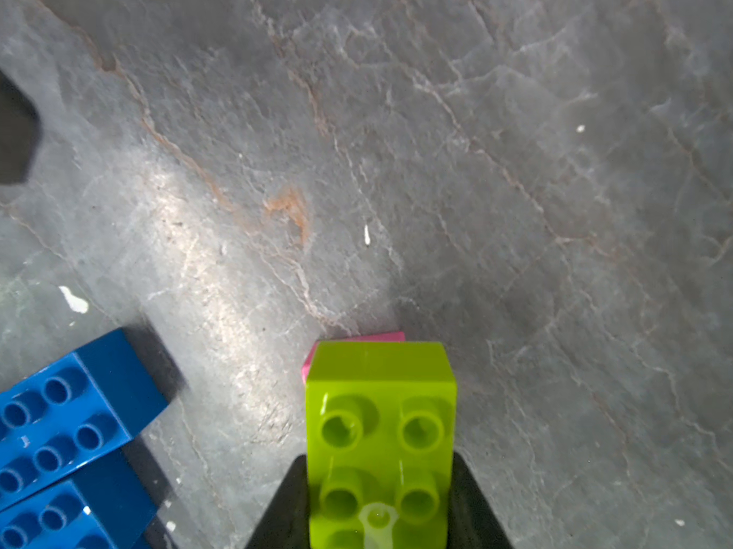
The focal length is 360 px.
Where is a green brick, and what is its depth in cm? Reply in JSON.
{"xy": [378, 386], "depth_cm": 7.4}
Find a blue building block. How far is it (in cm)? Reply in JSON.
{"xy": [78, 409], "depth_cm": 11.2}
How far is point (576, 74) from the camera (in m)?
0.107
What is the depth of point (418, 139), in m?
0.112
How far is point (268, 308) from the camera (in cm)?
12.3
